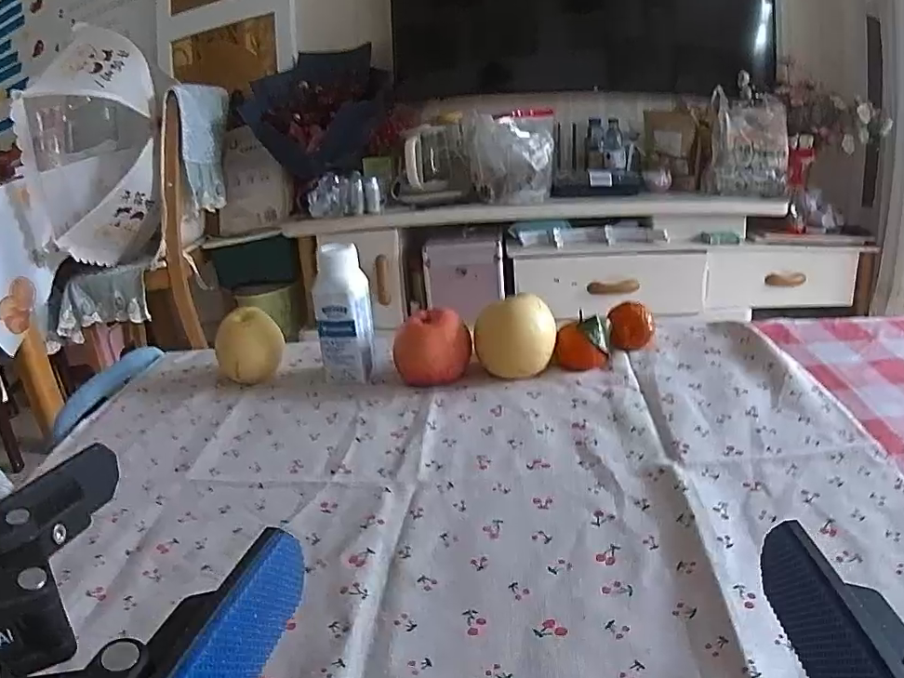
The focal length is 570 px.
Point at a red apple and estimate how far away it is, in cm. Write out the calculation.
Position in the image: (431, 346)
Edges: (391, 353), (471, 342)
Size in the image = sqrt((471 - 391)**2 + (353 - 342)**2) = 81 px
Actual size ~ 7.6 cm
Depth = focal length * actual size / size in the image = 570 * 7.6 / 81 = 53.5 cm
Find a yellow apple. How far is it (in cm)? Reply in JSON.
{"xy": [514, 336], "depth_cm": 52.3}
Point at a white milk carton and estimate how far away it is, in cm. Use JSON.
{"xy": [343, 313], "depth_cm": 51.8}
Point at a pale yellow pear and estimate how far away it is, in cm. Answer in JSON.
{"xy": [249, 346], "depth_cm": 53.4}
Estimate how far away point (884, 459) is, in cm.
38.8
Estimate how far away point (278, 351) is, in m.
0.560
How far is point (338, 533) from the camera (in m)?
0.349
